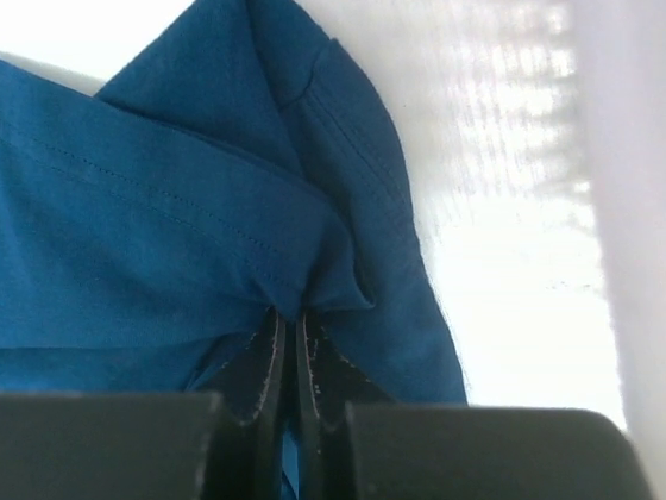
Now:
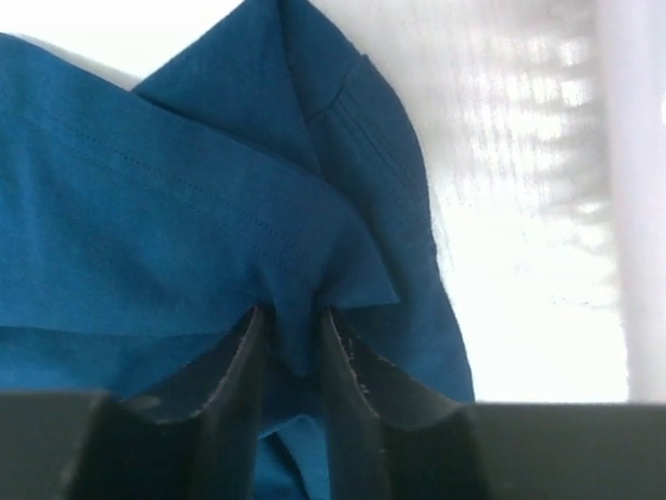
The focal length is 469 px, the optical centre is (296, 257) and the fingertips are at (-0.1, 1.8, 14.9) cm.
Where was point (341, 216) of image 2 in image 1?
[321, 214]
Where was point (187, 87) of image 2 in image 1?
[154, 88]
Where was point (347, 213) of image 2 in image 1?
[327, 211]
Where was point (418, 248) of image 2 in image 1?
[397, 245]
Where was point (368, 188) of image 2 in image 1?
[344, 183]
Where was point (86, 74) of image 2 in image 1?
[49, 84]
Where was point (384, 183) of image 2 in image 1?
[359, 178]
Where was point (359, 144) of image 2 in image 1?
[333, 135]
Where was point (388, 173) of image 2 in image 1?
[363, 166]
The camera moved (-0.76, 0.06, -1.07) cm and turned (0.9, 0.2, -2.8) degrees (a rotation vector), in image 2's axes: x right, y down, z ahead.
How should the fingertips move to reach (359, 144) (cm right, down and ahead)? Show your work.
In image 1: (333, 135)
Lens distortion: small
Without the rotation = (333, 135) rotated by (-0.9, -0.2, 2.8) degrees = (337, 145)
Shift in x = 337 - 359 = -22 px
Pixels from centre = 337 - 296 = 41 px
Depth = (focal length * move right - pixels from centre * move ahead) / shift = (469 * (-0.76) - 41 * (-1.07)) / (-22) = (-356.44 - (-43.87)) / (-22) = -312.57 / (-22) = 14.2 cm
Right of the camera = (x - centre x) * depth / focal length = (359 - 296) * 14.2 / 469 = 1.9 cm
Down from the camera = (y - centre y) * depth / focal length = (144 - 257) * 14.2 / 469 = -3.4 cm
From the fingertips = (right, down, depth) - fingertips = (1.9, -3.4, 14.2) - (-0.1, 1.8, 14.9) = (2.0, -5.2, -0.7) cm
Between the fingers? no
